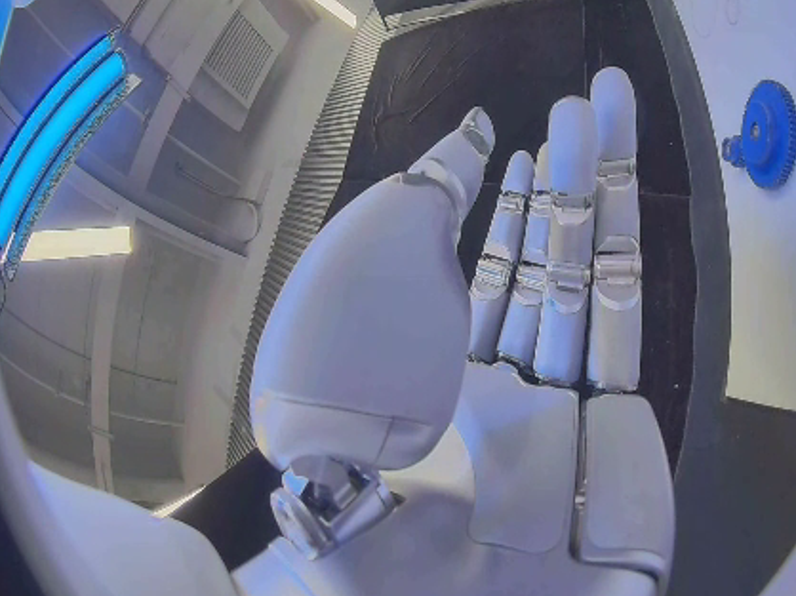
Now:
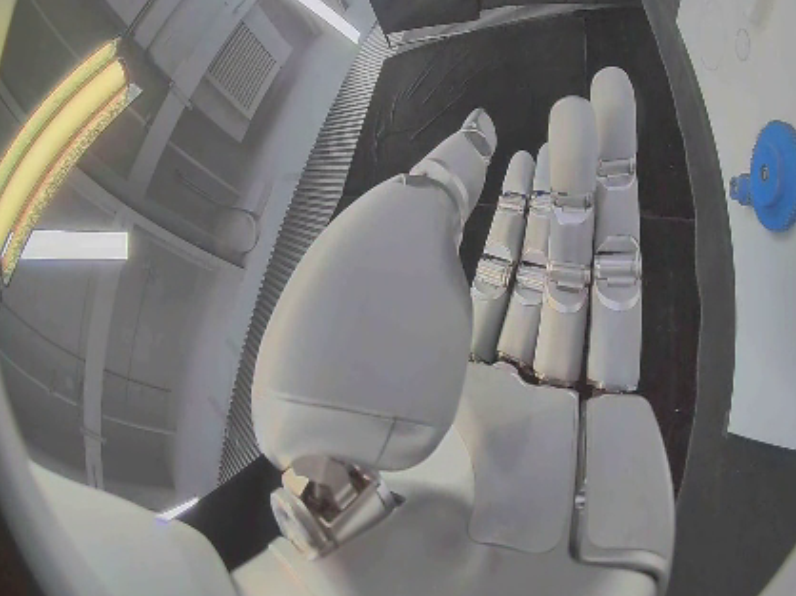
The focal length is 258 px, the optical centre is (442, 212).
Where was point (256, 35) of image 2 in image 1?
[252, 24]
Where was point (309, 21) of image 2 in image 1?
[305, 8]
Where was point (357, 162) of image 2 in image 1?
[355, 147]
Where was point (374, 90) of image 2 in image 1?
[371, 73]
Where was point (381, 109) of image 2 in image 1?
[380, 92]
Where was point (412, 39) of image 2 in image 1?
[409, 20]
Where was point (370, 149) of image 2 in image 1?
[368, 133]
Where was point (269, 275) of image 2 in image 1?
[272, 261]
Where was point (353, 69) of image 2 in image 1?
[350, 54]
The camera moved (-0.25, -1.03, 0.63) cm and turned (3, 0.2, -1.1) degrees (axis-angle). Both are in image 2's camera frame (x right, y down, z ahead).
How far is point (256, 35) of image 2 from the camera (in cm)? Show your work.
Match in image 1: (252, 24)
Lens distortion: too large to triangulate
Estimated depth ≈ 134.4 cm
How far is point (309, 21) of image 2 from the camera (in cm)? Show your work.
Match in image 1: (305, 8)
Lens distortion: too large to triangulate
Estimated depth ≈ 175.4 cm
